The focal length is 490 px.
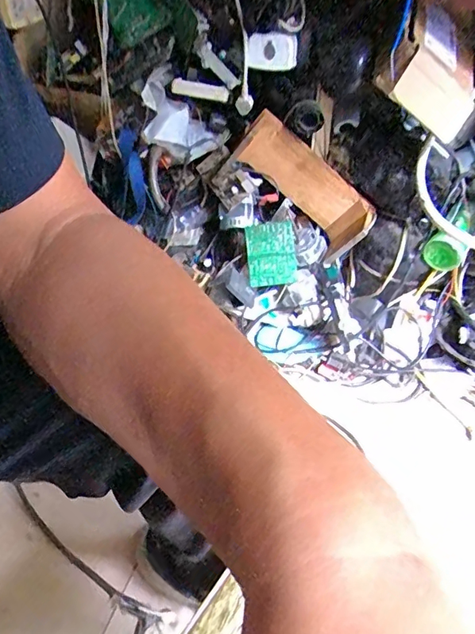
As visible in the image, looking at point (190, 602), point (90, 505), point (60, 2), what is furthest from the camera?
point (60, 2)

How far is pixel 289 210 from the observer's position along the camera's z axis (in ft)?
3.327

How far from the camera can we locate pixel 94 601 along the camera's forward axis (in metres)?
0.666

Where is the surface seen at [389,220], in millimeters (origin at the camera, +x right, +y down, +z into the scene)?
(303, -192, 966)

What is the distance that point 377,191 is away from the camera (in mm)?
1031

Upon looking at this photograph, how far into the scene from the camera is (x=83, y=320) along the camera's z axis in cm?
21.6

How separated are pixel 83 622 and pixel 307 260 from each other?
28.44 inches

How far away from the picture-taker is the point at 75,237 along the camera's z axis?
251mm

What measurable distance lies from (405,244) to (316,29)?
43.8 cm

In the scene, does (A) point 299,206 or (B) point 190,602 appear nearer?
(B) point 190,602

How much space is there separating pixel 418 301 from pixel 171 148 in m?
0.590

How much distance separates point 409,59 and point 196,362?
2.452 feet

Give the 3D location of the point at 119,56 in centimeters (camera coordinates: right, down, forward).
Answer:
(-22.5, -49.7, 92.5)

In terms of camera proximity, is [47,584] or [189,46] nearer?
[47,584]

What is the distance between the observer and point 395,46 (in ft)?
2.517

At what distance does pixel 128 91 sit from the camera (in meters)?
0.927

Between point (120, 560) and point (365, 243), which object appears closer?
point (120, 560)

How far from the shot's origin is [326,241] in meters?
1.025

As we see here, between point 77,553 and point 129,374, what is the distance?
640 mm

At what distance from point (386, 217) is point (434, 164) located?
0.129 m

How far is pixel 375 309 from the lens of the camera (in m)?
0.992

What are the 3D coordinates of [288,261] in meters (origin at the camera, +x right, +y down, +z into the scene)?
(0.100, -0.108, 0.946)

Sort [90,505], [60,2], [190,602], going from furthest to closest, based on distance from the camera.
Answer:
[60,2] > [90,505] > [190,602]
